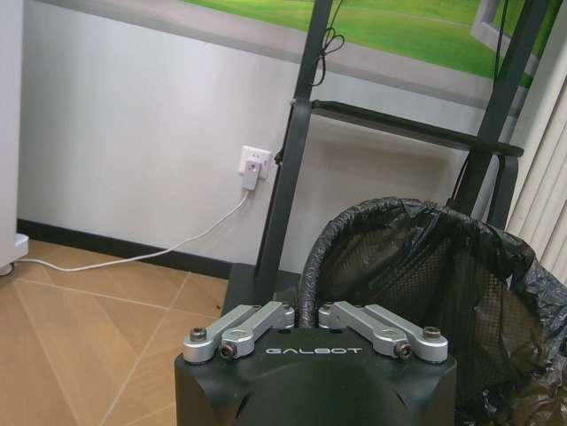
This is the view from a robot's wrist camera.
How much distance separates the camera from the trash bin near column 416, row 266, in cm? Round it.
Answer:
26cm
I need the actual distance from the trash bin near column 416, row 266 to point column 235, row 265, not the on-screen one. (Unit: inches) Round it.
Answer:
33in
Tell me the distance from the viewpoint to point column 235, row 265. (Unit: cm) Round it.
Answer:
105cm
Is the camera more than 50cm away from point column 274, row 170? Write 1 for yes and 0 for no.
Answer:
1
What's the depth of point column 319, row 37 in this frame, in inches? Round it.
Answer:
33in
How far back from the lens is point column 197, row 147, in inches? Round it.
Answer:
41in
